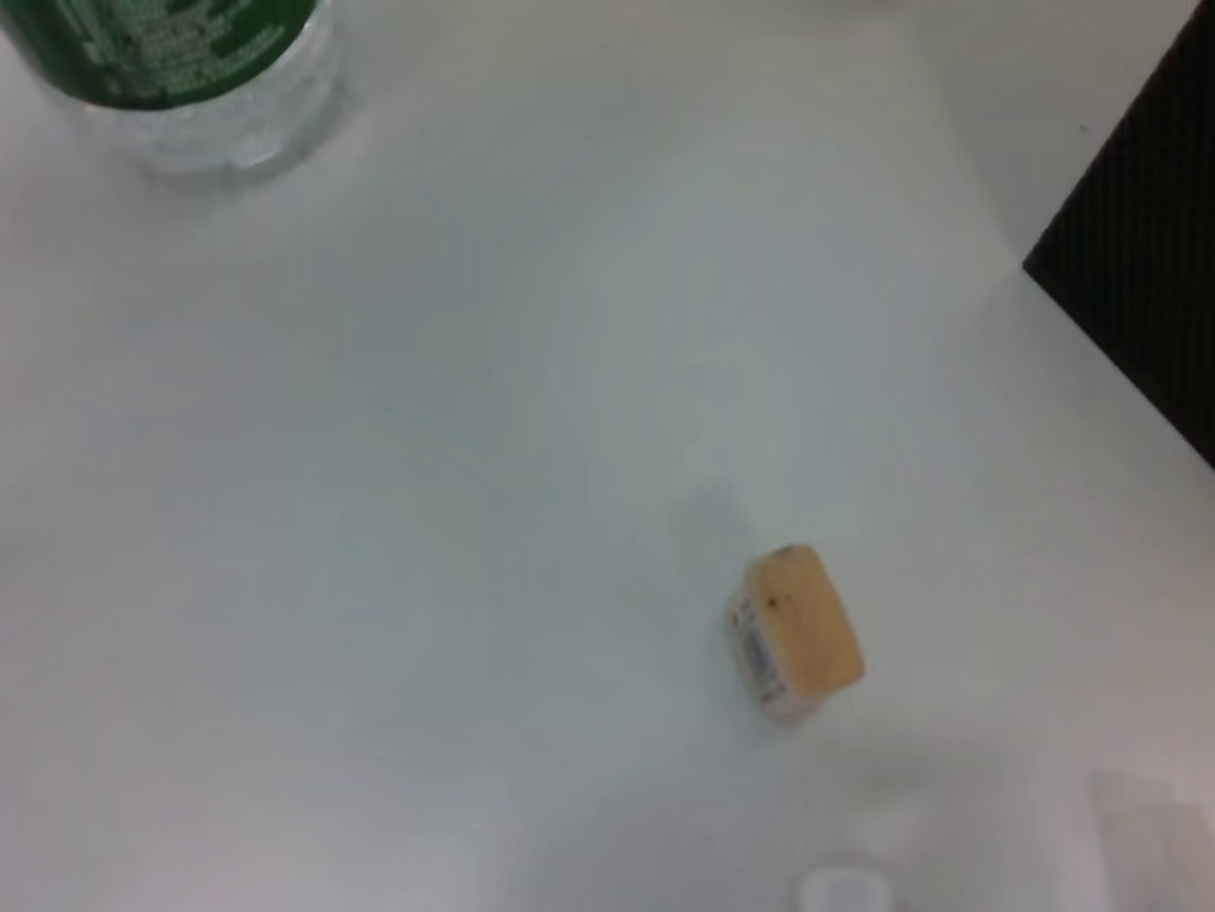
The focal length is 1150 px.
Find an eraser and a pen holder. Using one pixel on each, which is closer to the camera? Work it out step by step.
Eraser: at (798, 629), depth ≈ 17.1 cm
Pen holder: at (1149, 266), depth ≈ 19.6 cm
Comparison: 17.1 < 19.6
Answer: eraser
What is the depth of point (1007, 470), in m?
0.213
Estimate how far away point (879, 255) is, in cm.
22.7
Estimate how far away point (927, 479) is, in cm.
21.3
